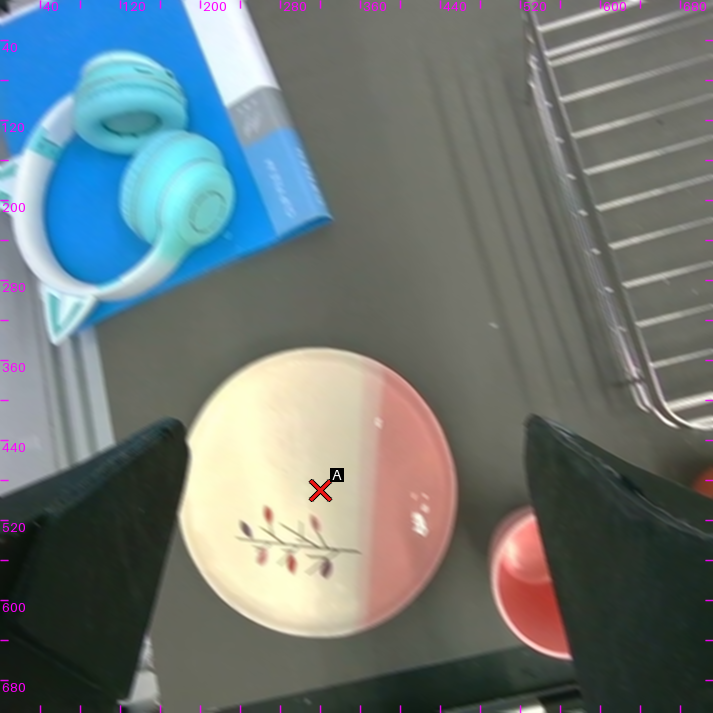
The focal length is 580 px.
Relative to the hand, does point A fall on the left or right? Left.
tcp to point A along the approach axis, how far 12.2cm.
